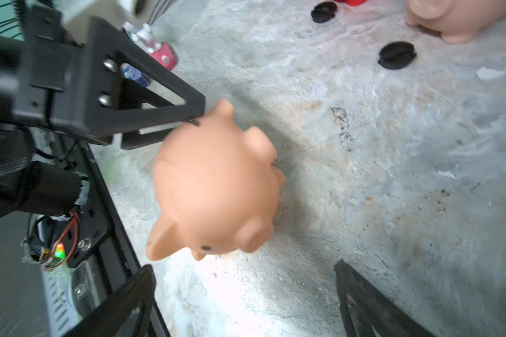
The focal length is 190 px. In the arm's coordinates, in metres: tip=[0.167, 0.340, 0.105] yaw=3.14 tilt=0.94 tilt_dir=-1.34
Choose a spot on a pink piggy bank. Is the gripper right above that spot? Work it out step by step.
Pink piggy bank: at (456, 18)
Where the gripper would land: (273, 269)
Gap right in the picture ≈ 0.193 m
Gap up in the picture ≈ 0.202 m
Picture right, in the arm's axes = (cos(yaw), sin(yaw)) = (cos(3.14), sin(3.14)) = (-1.000, 0.002)
Picture up, in the arm's axes = (-sin(yaw), cos(yaw)) = (-0.002, -1.000)
Move = gap right · picture right + gap up · picture up = 0.193 · (-1.000, 0.002) + 0.202 · (-0.002, -1.000) = (-0.193, -0.202) m
New position = tip + move = (0.167, 0.340) + (-0.193, -0.202) = (-0.026, 0.138) m
Distance to move = √((-0.193)² + (-0.202)²) = 0.279 m
Lined up (within 0.02 m)? 0.279 ≥ 0.02, so no
